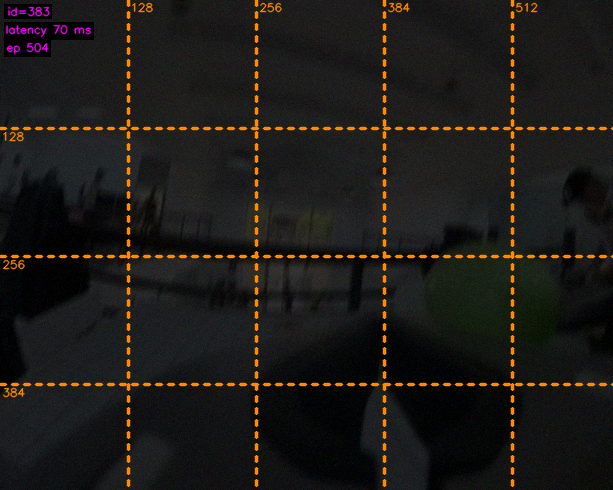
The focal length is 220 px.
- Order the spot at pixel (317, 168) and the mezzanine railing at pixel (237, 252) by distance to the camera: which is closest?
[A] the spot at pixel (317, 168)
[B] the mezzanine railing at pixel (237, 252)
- [B] the mezzanine railing at pixel (237, 252)
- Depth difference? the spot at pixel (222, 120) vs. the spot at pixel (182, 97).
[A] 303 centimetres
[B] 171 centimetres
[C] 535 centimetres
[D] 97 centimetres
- [D] 97 centimetres
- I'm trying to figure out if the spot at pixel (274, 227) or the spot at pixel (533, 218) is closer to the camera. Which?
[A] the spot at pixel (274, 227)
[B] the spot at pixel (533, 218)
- [B] the spot at pixel (533, 218)
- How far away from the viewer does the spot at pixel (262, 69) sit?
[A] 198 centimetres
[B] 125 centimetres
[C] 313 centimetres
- [C] 313 centimetres
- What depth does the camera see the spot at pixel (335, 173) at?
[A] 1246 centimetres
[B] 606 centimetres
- [B] 606 centimetres
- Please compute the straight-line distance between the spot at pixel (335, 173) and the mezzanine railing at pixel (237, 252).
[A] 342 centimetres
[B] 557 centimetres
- [B] 557 centimetres
